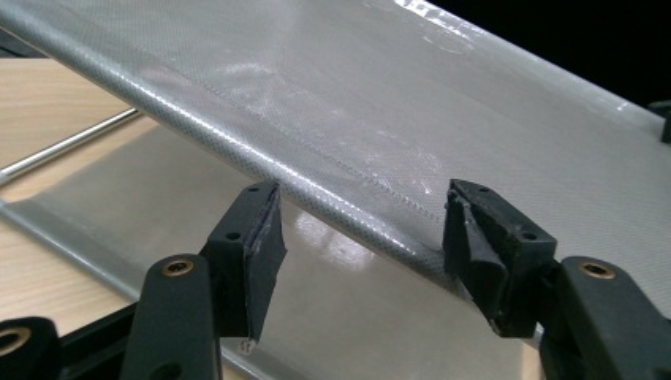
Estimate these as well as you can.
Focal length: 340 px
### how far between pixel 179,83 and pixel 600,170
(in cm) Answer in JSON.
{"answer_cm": 24.4}

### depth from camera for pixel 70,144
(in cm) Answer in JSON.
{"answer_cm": 31.2}

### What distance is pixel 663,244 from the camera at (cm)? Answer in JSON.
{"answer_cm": 18.3}

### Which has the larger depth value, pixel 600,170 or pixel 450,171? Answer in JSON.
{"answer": "pixel 600,170"}

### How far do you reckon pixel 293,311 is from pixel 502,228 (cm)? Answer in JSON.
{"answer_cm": 22.4}

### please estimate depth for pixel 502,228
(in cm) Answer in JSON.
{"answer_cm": 7.7}

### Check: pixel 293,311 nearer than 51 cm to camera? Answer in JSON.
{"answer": true}

